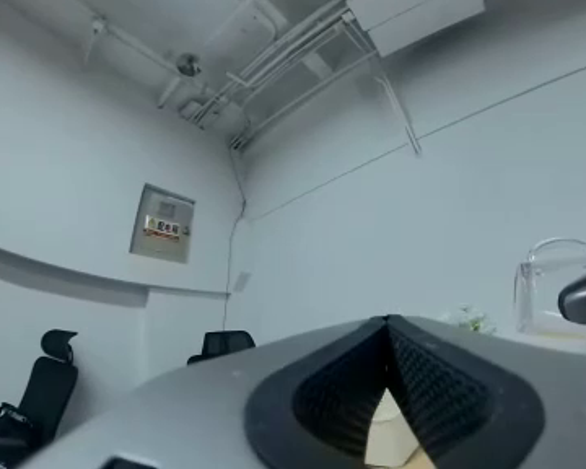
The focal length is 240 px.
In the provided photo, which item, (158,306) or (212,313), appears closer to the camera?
(158,306)

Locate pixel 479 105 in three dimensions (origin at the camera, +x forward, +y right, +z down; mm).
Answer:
(1030, 1058, -765)

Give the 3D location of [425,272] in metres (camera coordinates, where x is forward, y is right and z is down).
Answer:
(1.173, 0.684, 0.224)

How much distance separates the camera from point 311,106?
2089mm

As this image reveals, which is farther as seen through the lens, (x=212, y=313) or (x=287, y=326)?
(x=212, y=313)

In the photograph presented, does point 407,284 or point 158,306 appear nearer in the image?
point 407,284

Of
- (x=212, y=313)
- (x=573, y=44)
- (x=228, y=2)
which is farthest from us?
(x=212, y=313)

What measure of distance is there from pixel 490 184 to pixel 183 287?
2.217m

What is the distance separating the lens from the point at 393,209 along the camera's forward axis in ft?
4.490

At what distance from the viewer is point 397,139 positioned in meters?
1.409

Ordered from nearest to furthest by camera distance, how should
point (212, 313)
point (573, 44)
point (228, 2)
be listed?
point (573, 44)
point (228, 2)
point (212, 313)

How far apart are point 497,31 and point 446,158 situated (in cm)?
109.7

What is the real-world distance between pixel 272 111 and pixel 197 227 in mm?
1319

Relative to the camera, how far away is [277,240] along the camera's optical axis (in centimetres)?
205.7

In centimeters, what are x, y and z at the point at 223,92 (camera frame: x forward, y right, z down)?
(205.7, -68.4, -123.2)

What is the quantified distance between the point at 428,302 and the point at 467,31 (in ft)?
6.297

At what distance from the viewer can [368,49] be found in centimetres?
158.7

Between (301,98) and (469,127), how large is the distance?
1.498 meters

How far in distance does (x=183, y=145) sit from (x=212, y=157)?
31.1 cm

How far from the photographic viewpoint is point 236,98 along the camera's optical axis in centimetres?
213.6

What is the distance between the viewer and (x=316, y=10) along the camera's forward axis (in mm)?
1350

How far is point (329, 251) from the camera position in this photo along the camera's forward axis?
1.659 m

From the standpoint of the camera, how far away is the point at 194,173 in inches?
90.12
